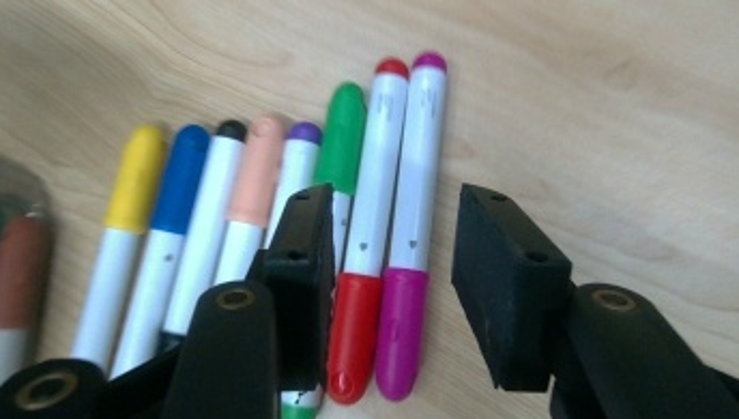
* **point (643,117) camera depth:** 19.0 centimetres
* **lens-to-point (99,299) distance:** 18.5 centimetres
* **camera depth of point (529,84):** 19.7 centimetres
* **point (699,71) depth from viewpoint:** 19.1 centimetres
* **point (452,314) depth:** 18.4 centimetres
